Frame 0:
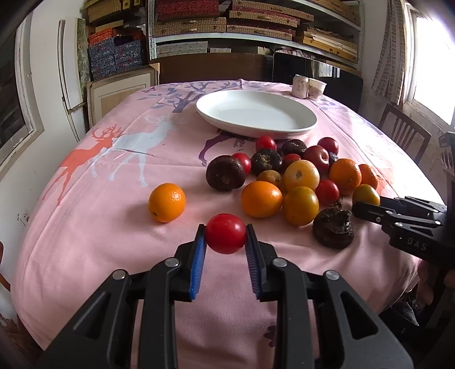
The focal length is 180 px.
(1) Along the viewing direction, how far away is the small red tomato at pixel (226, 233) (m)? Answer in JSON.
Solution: {"result_m": 0.102}
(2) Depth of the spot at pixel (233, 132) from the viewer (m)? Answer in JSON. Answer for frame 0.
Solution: {"result_m": 0.274}
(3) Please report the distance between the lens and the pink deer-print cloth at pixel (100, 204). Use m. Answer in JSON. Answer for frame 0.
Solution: {"result_m": 0.165}
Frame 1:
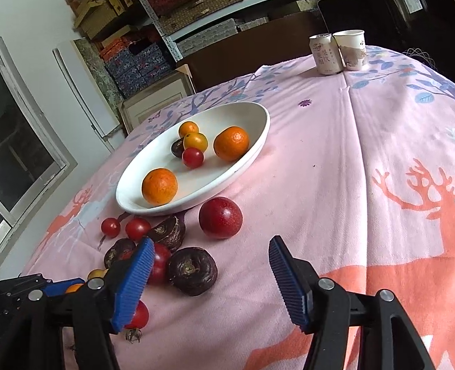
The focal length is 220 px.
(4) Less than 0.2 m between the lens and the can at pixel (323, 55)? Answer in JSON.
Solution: {"result": false}
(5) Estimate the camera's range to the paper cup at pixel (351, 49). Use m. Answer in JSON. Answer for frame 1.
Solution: {"result_m": 0.346}
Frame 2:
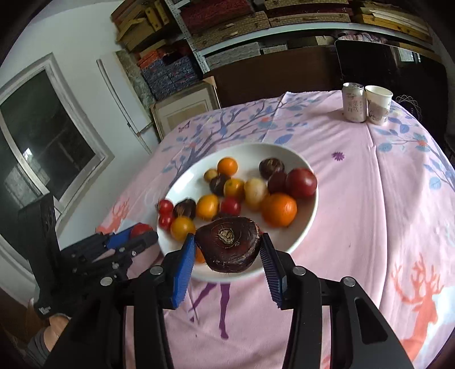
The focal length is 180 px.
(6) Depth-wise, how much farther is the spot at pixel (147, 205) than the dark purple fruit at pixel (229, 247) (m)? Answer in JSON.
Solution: {"result_m": 0.269}
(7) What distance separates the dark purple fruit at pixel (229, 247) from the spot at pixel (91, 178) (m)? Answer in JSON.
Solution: {"result_m": 1.394}
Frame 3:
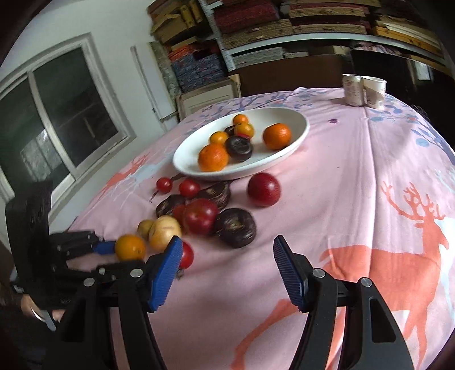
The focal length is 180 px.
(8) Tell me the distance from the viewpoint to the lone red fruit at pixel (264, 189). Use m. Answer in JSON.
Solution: {"result_m": 0.182}
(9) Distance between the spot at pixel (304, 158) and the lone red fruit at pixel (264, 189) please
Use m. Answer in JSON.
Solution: {"result_m": 0.107}
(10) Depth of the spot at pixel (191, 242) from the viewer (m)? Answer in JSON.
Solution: {"result_m": 0.190}
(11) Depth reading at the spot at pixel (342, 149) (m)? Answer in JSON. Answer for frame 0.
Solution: {"result_m": 0.291}
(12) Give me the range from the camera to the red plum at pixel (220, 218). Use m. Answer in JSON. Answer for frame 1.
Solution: {"result_m": 0.189}
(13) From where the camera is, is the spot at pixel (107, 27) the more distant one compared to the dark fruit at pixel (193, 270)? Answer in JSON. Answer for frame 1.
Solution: {"result": true}
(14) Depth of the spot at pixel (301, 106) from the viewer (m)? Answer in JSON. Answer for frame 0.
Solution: {"result_m": 0.364}
